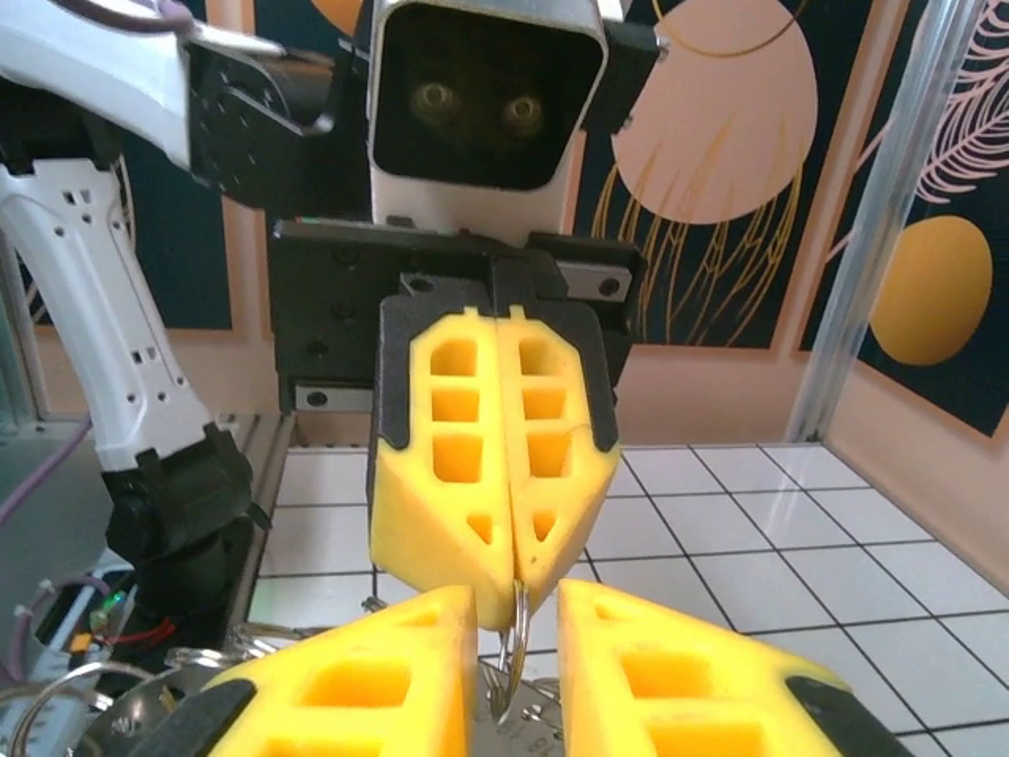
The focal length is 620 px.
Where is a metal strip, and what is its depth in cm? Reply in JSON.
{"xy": [845, 316], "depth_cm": 83.6}
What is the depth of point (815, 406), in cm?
89.7
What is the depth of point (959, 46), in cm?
69.1
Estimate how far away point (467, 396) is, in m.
0.131
